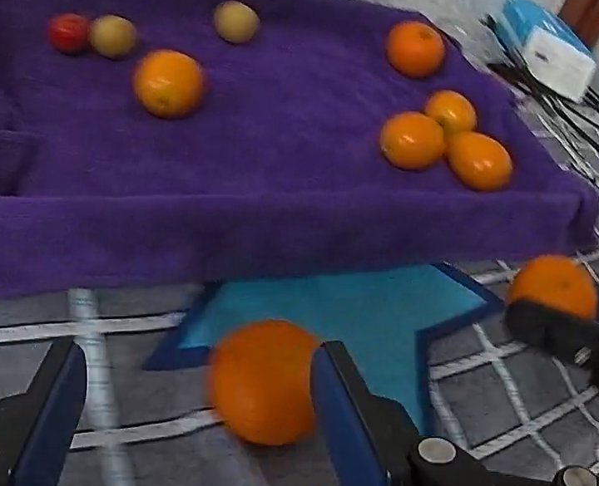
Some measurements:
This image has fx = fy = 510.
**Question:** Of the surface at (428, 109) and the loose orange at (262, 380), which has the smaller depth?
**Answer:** In the depth comparison of the surface at (428, 109) and the loose orange at (262, 380), the closer one is the loose orange at (262, 380).

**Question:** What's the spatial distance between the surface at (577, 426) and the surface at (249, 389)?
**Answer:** Taking depth into account, the surface at (577, 426) and the surface at (249, 389) are 17.3 centimeters apart.

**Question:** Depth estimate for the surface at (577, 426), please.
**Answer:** The distance from the camera to the surface at (577, 426) is 21.2 centimeters.

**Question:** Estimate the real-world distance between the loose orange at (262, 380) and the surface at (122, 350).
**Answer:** The loose orange at (262, 380) and the surface at (122, 350) sit about 5.0 centimeters from each other.

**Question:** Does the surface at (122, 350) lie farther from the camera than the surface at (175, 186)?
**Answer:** no

